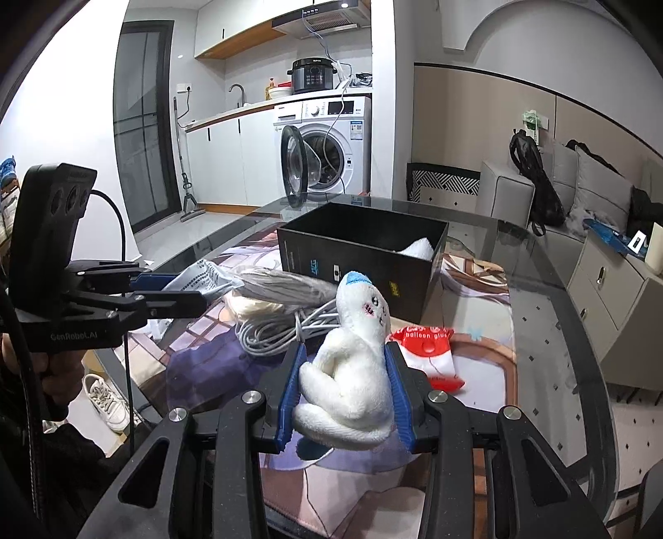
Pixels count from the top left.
> Please estimate how far the spot at <307, 75> lies from the spot at <431, 172>. I need it in cm. Return JSON.
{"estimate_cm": 108.1}
> Give me the range from the camera to the spot at <167, 132>. I need it in cm. Return JSON.
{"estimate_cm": 154.8}
> Point to the white plush toy, then give the depth in cm. Return JSON.
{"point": [352, 365], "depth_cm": 9.5}
